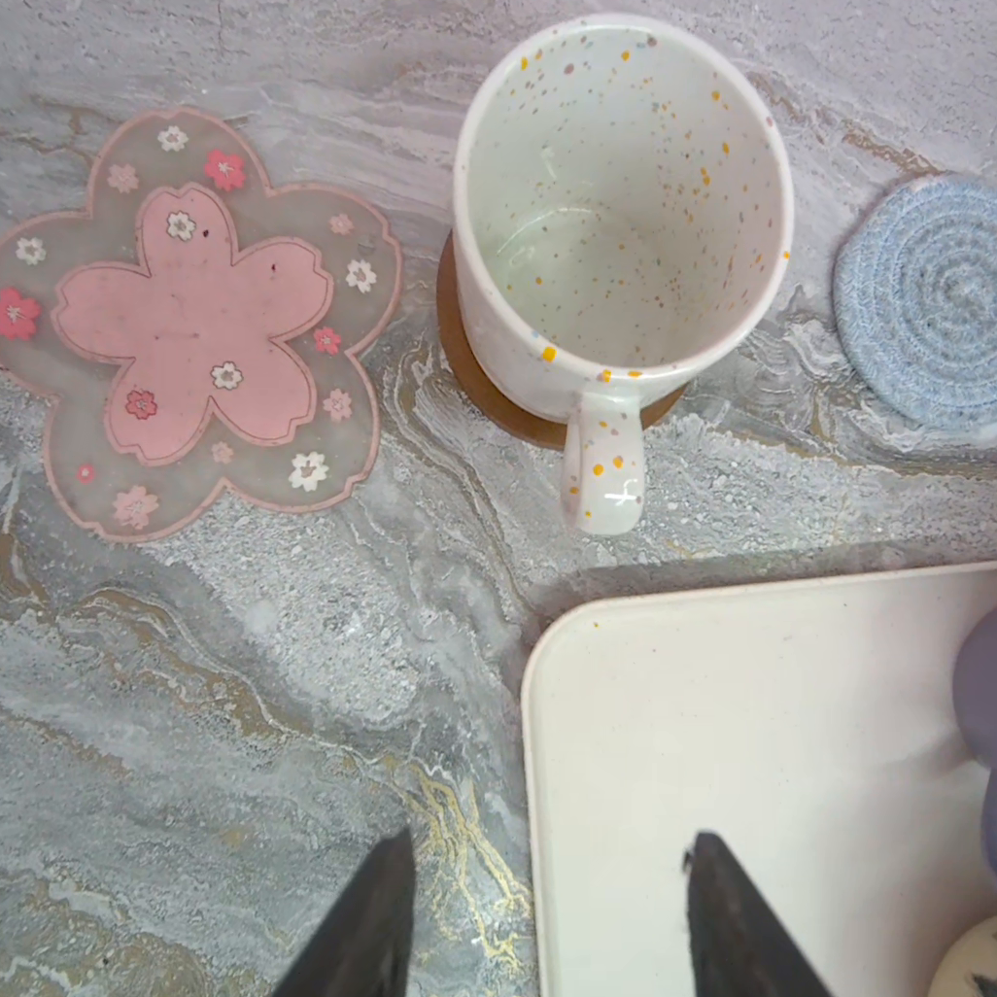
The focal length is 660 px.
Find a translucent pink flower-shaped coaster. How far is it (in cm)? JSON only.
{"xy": [186, 309], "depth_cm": 25.0}
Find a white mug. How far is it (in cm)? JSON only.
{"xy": [620, 152], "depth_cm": 21.8}
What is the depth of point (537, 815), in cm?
25.2
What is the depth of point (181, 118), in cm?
25.4
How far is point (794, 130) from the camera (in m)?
0.287
